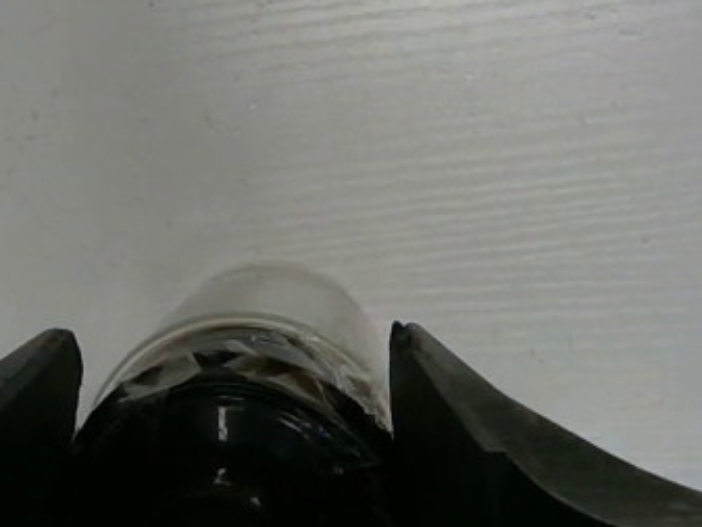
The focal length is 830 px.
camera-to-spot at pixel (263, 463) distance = 4.2 inches
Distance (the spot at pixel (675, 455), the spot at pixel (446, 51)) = 5.1 inches
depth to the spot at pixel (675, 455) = 9.4 inches
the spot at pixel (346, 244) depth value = 9.2 inches
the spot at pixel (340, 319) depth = 8.7 inches
